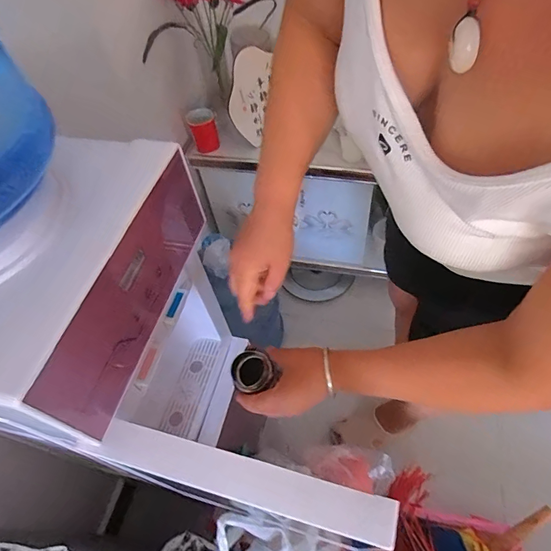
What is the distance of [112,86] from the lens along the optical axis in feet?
3.093

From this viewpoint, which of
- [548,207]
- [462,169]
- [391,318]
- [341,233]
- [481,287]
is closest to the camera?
[548,207]

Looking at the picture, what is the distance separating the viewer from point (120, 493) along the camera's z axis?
1.018 m

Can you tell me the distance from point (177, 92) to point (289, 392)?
3.202ft

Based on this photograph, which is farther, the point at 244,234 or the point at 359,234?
the point at 359,234

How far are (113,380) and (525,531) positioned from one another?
39.42 inches

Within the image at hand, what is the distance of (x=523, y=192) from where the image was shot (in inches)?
7.75

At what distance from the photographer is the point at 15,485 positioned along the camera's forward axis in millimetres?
790

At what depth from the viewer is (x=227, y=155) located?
115.0cm

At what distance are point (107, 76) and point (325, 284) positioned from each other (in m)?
0.906

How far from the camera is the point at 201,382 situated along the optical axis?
72.3cm

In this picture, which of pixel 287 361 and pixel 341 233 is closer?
pixel 287 361

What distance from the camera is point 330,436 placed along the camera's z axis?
107.9 cm

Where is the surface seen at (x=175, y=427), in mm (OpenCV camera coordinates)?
(-174, 268, 676)

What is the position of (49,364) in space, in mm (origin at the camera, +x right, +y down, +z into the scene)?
(-167, 67, 292)

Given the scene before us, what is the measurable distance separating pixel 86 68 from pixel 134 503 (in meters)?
1.082

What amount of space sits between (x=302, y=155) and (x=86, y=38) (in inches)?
27.76

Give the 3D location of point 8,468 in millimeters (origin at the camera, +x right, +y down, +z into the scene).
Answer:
(-532, 390, 787)

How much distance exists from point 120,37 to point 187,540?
108.1 cm

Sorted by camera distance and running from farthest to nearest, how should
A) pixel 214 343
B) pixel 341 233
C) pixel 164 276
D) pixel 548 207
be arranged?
1. pixel 341 233
2. pixel 214 343
3. pixel 164 276
4. pixel 548 207

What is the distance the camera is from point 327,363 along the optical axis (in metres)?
0.459

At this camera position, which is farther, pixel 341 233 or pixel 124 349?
pixel 341 233

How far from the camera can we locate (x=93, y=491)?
2.962 feet
